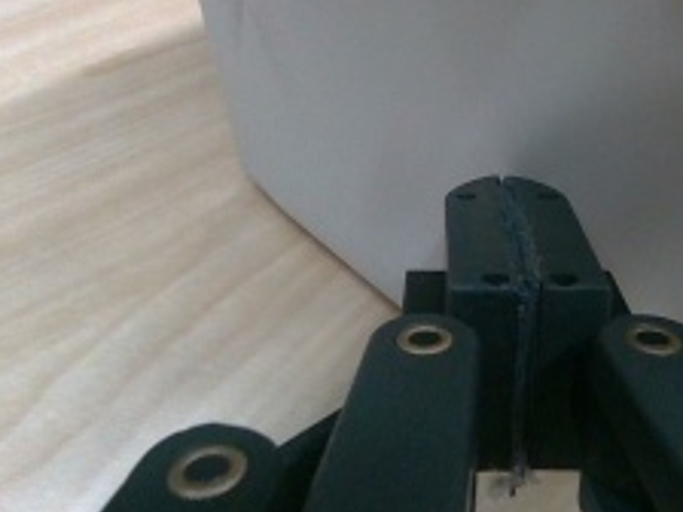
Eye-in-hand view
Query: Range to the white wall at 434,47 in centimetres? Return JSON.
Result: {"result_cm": 9.6}
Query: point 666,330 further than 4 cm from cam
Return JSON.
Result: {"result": true}
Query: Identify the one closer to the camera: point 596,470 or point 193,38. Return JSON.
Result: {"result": "point 596,470"}
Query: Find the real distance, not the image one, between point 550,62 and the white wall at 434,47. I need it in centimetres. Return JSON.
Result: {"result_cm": 2.0}
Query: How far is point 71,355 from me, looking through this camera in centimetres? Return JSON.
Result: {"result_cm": 16.3}
